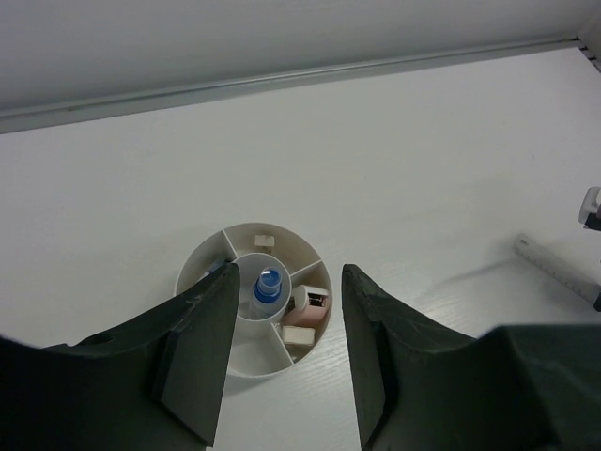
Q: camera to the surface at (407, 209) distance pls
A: Depth: 51.4 cm.
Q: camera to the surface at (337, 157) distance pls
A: Depth: 53.6 cm.
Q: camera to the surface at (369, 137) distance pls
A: Depth: 56.0 cm.
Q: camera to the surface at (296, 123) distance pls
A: Depth: 55.2 cm.
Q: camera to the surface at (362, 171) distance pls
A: Depth: 53.1 cm.
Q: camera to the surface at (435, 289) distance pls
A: Depth: 46.9 cm.
